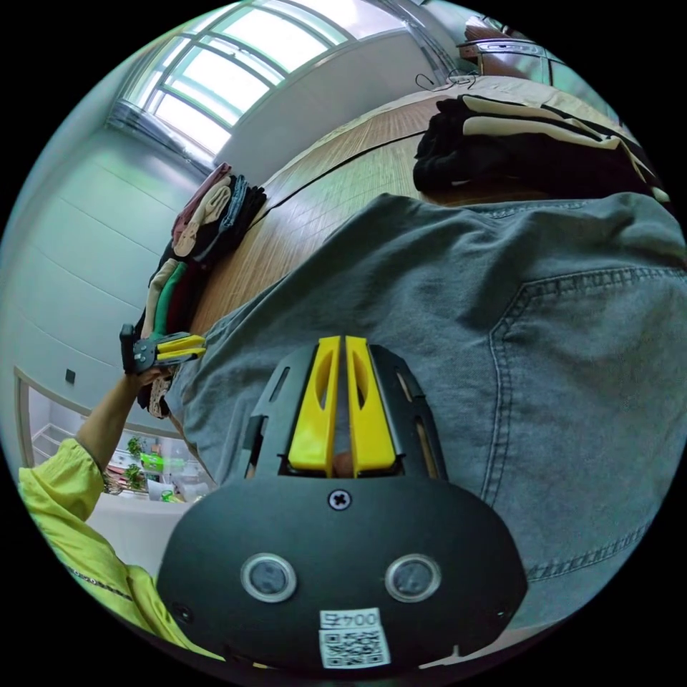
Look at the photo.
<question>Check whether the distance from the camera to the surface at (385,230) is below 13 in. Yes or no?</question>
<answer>Yes.</answer>
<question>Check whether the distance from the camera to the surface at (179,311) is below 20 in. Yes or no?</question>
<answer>No.</answer>
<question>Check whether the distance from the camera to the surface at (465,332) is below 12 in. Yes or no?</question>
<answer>Yes.</answer>
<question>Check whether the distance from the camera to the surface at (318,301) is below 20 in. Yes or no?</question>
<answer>Yes.</answer>
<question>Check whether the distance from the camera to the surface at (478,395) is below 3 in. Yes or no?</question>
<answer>No.</answer>
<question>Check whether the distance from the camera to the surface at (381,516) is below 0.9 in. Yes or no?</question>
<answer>No.</answer>
